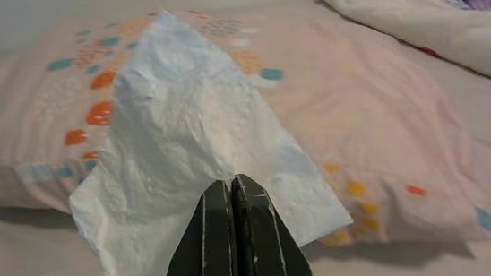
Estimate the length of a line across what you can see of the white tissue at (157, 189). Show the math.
True size: about 8.9 cm
Edge pixels: (89, 241), (269, 107)
Apparent size = sqrt((269 - 89)^2 + (241 - 107)^2) = 224 px
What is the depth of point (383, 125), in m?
0.37
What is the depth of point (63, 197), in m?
0.41
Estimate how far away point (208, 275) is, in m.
0.07
